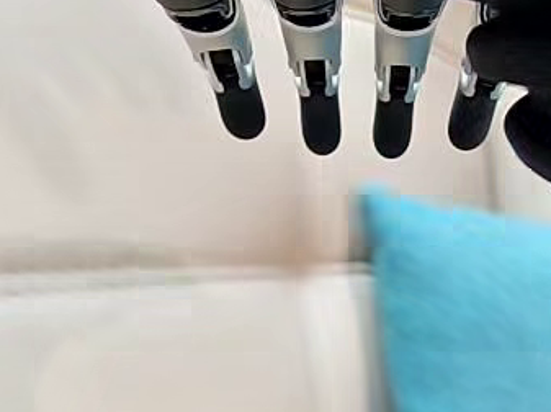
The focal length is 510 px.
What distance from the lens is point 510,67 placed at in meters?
0.06

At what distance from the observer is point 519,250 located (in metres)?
0.31

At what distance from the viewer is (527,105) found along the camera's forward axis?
0.07 m

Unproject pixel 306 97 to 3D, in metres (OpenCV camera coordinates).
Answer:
(0.011, -0.036, 0.175)

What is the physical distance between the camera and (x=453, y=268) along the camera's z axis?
32.0 centimetres

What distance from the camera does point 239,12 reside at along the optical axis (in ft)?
0.44

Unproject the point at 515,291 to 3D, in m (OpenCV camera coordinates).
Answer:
(0.151, 0.054, 0.300)

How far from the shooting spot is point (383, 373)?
0.33 meters

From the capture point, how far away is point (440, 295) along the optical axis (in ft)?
1.05

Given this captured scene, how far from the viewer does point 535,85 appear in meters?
0.06

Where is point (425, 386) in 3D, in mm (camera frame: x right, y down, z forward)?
(97, 118, 314)

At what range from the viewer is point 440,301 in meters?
0.32
